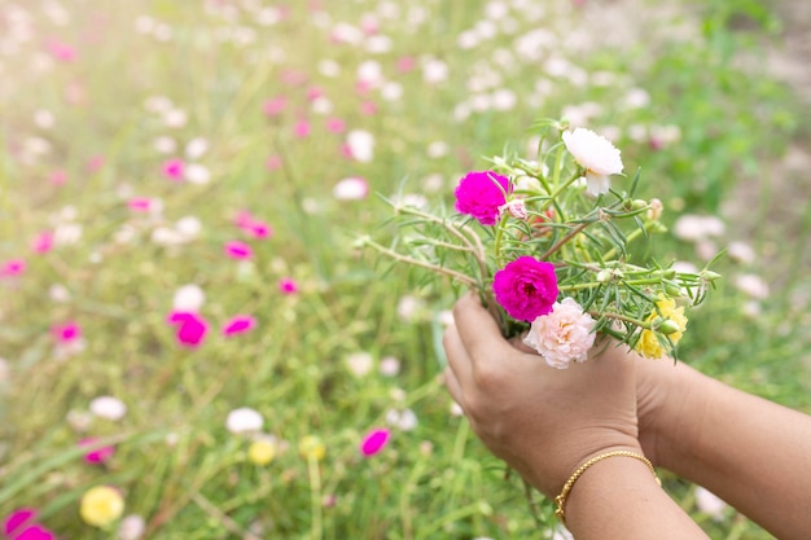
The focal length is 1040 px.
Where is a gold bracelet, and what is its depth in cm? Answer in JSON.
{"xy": [584, 468], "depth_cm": 62.4}
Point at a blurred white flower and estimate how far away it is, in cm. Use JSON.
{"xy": [593, 157], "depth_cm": 56.4}
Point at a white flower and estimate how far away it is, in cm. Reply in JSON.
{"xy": [562, 334], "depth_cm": 58.6}
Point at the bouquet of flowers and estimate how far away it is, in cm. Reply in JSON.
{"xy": [556, 249], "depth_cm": 62.4}
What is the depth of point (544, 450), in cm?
63.9
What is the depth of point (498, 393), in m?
0.640
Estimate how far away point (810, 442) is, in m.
0.640
